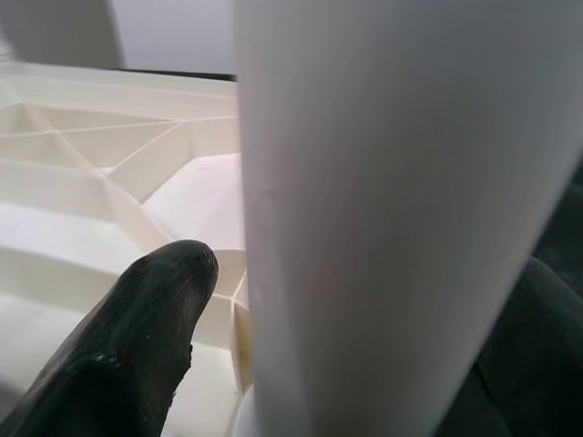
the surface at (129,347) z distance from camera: 59 mm
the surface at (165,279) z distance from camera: 73 mm
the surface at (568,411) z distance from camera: 61 mm
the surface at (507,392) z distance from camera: 70 mm
